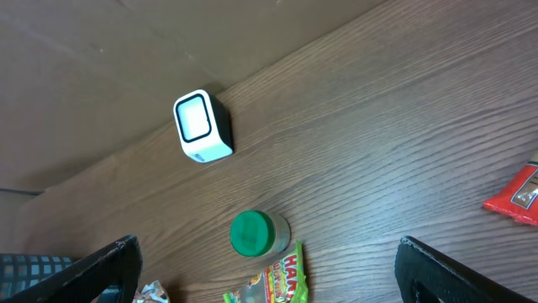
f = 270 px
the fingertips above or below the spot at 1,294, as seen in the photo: above
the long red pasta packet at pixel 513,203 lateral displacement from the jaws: 0.282 metres to the right
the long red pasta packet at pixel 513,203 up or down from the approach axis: down
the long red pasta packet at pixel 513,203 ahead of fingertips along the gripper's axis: 0.187 metres
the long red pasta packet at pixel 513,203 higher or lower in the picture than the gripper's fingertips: higher
